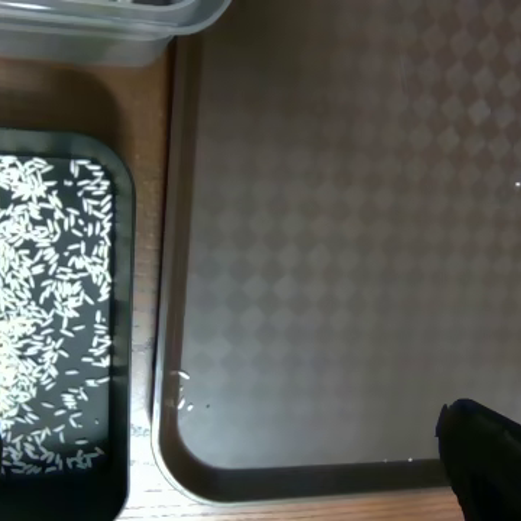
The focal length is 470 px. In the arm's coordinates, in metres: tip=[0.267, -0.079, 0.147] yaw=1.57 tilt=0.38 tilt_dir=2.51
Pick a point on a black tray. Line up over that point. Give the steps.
Black tray: pixel (75, 497)
Where the gripper would land: (146, 281)
Error right in the picture ≈ -0.039 m
Error up in the picture ≈ -0.113 m
Picture right, in the arm's axes = (cos(yaw), sin(yaw)) = (cos(1.57), sin(1.57)) = (0.001, 1.000)
Picture up, in the arm's axes = (-sin(yaw), cos(yaw)) = (-1.000, 0.001)
Move = error right × picture right + error up × picture up = -0.039 × (0.001, 1.000) + (-0.113) × (-1.000, 0.001) = (0.113, -0.039) m
Target = tip + move = (0.267, -0.079) + (0.113, -0.039) = (0.380, -0.118) m
Length of the move = √(0.113² + (-0.039)²) = 0.120 m
Lined up already (within 0.02 m)? 0.120 ≥ 0.02, so no
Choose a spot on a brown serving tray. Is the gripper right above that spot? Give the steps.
Brown serving tray: pixel (420, 142)
Where the gripper would land: (146, 281)
Error right in the picture ≈ 0.153 m
Error up in the picture ≈ 0.075 m
Picture right, in the arm's axes = (cos(yaw), sin(yaw)) = (cos(1.57), sin(1.57)) = (0.001, 1.000)
Picture up, in the arm's axes = (-sin(yaw), cos(yaw)) = (-1.000, 0.001)
Move = error right × picture right + error up × picture up = 0.153 × (0.001, 1.000) + 0.075 × (-1.000, 0.001) = (-0.075, 0.153) m
Target = tip + move = (0.267, -0.079) + (-0.075, 0.153) = (0.192, 0.074) m
Length of the move = √((-0.075)² + 0.153²) = 0.170 m
Lined up (within 0.02 m)? 0.170 ≥ 0.02, so no
